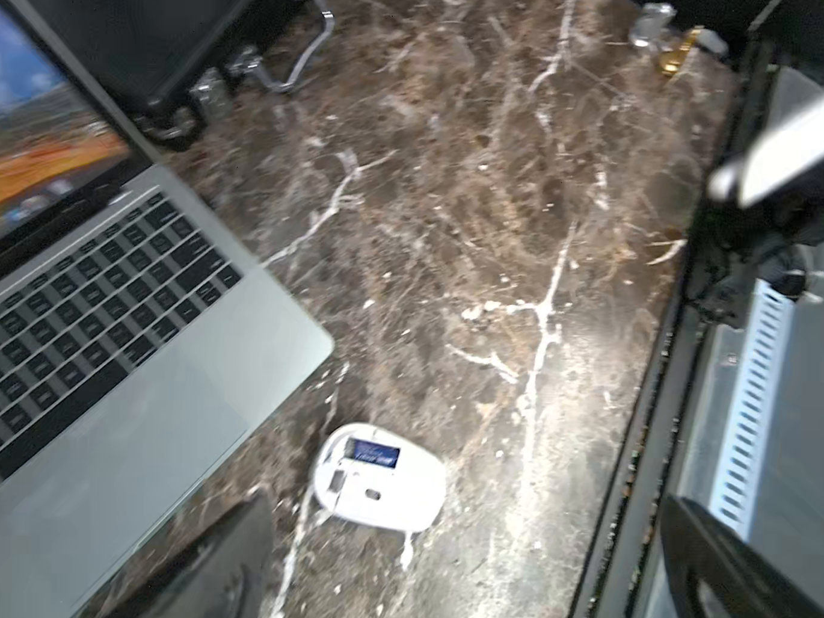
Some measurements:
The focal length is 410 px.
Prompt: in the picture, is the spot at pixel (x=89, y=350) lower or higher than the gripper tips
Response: Higher.

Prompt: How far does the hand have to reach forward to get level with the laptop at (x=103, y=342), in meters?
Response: About 0.192 meters.

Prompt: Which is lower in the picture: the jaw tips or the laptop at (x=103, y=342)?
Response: The jaw tips.

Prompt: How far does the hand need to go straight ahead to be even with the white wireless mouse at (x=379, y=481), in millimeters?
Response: About 140 millimeters.

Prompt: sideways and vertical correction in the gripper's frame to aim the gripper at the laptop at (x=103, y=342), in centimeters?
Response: Left by 27.0 centimeters and down by 8.3 centimeters.

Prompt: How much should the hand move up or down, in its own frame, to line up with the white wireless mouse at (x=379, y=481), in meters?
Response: Down by 0.160 meters.

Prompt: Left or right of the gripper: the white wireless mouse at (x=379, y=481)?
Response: Left.

